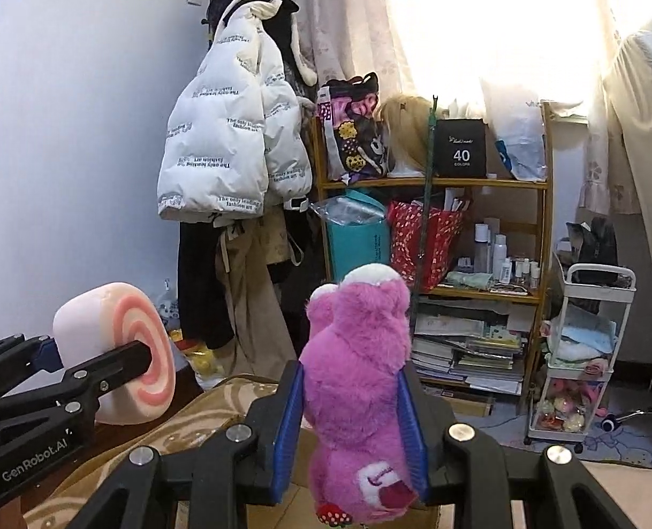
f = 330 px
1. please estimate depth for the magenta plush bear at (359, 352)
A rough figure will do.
About 11cm.
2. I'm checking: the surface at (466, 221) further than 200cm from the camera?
No.
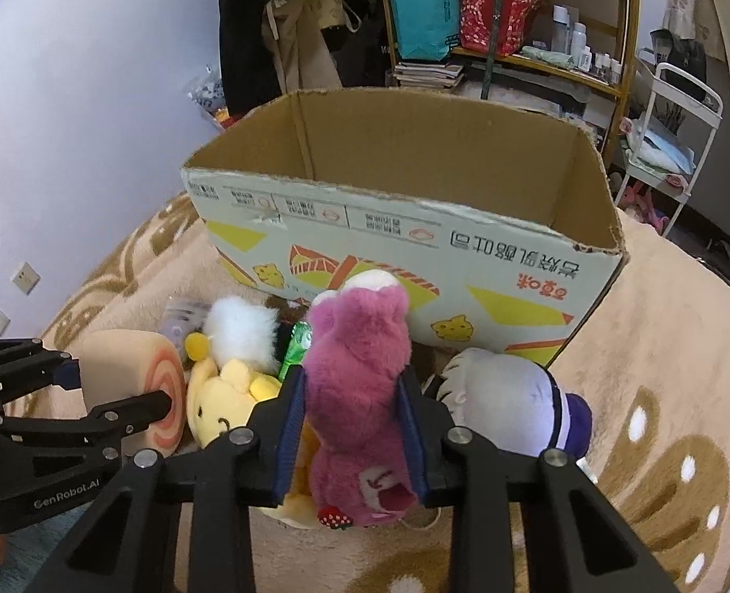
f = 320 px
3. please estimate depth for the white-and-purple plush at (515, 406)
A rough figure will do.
About 12cm.
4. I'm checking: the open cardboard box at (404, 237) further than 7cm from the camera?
Yes.
